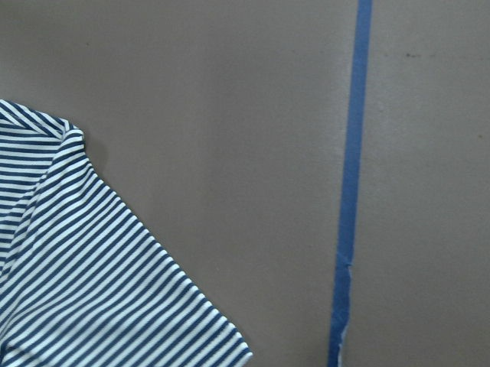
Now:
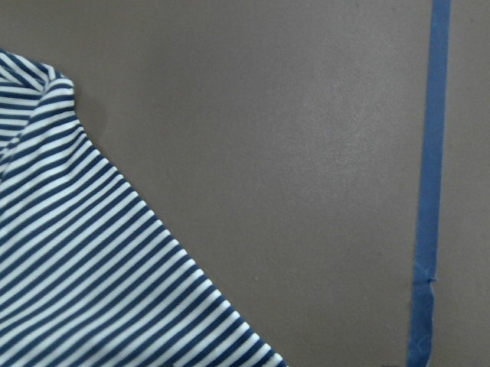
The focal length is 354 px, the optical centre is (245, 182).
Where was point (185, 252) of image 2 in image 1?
[165, 252]
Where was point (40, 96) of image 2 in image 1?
[60, 142]
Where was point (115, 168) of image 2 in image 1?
[114, 192]
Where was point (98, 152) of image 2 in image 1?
[102, 181]
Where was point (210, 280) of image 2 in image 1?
[184, 271]
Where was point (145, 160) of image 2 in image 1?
[136, 185]
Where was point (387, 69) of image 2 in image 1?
[318, 101]
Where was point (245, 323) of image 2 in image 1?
[208, 302]
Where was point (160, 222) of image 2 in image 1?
[147, 231]
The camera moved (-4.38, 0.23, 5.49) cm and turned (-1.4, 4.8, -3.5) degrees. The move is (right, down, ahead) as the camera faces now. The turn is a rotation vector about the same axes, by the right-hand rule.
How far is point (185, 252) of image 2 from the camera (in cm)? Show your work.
Same point in image 1: (165, 252)
Lens distortion: small
Corrected for the turn = (165, 252) rotated by (1.4, -4.8, 3.5) degrees = (130, 239)
Shift in x = 130 - 185 = -55 px
Pixels from centre = 130 - 245 = -115 px
Depth = (focal length × move right - pixels from centre × move ahead) / shift = (354 × (-4.38) - (-115) × 5.49) / (-55) = (-1550.52 - (-631.35)) / (-55) = -919.17 / (-55) = 16.7 cm
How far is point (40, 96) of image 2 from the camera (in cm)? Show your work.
Same point in image 1: (60, 142)
Lens distortion: small
Corrected for the turn = (60, 142) rotated by (1.4, -4.8, 3.5) degrees = (23, 118)
Shift in y = 118 - 96 = 22 px
Pixels from centre = 118 - 182 = -64 px
Depth = (focal length × move down - pixels from centre × move ahead) / shift = (354 × 0.23 - (-64) × 5.49) / 22 = (81.42 - (-351.36)) / 22 = 432.78 / 22 = 19.7 cm
